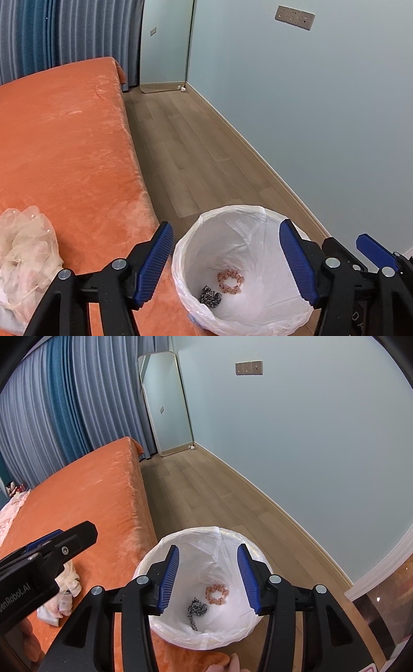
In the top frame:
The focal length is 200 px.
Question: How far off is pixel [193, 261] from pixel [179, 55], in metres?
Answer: 2.009 m.

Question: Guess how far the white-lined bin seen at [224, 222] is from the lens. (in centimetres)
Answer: 38.3 cm.

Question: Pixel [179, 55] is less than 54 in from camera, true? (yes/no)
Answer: No.

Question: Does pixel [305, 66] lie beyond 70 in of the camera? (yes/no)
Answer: No.

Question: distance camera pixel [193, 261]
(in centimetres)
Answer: 36.3 cm.

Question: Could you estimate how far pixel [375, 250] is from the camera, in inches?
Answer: 5.1 in.

